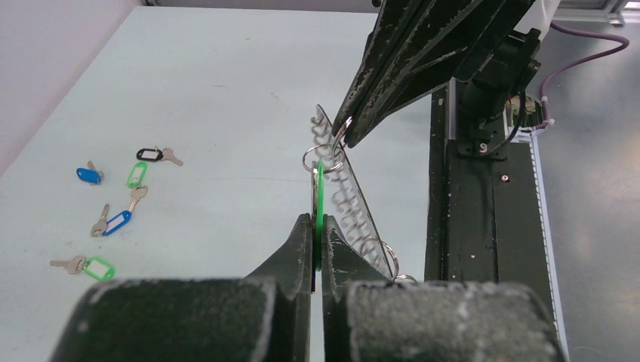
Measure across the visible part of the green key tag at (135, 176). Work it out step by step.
True span: about 4.7 cm
Edges: (131, 188), (141, 161)
Span in the image = sqrt((141 - 131)^2 + (188 - 161)^2) = 29 px
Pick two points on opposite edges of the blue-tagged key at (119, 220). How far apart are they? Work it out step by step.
True span: about 4.3 cm
Edges: (105, 230), (130, 213)
Span in the image = sqrt((130 - 105)^2 + (230 - 213)^2) = 30 px
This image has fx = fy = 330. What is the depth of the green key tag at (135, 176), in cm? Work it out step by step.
Depth = focal length * true span / span in the image = 330 * 4.7 / 29 = 53.5 cm
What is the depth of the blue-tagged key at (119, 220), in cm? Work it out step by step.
Depth = focal length * true span / span in the image = 330 * 4.3 / 30 = 47.3 cm
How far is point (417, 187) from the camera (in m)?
0.474
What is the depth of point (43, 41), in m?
0.593
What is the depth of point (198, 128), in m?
0.564
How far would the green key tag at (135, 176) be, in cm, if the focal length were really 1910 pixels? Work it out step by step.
Depth = focal length * true span / span in the image = 1910 * 4.7 / 29 = 309.6 cm
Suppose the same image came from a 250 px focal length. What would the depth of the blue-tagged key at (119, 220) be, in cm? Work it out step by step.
Depth = focal length * true span / span in the image = 250 * 4.3 / 30 = 35.8 cm
